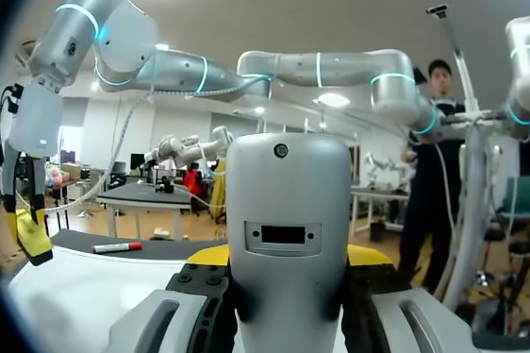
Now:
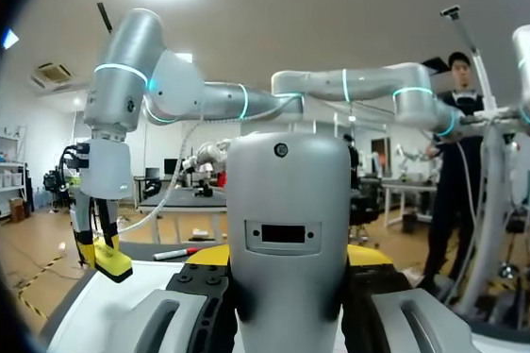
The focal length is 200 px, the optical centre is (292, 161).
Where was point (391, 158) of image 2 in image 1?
[360, 166]
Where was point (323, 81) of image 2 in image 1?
[295, 64]
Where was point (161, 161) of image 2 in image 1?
[128, 156]
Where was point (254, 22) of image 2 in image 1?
[234, 16]
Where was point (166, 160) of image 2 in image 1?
[133, 155]
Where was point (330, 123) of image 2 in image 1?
[300, 128]
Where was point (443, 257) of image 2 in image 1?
[415, 267]
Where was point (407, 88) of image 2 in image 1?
[387, 74]
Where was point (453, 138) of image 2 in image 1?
[431, 138]
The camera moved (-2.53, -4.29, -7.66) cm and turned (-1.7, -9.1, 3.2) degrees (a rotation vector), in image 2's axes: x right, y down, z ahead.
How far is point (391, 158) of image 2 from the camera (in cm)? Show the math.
Same point in image 1: (360, 166)
Lens distortion: too large to triangulate
Estimated depth ≈ 477.4 cm
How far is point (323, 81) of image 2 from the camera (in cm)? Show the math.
Same point in image 1: (295, 64)
Lens distortion: too large to triangulate
Estimated depth ≈ 54.9 cm
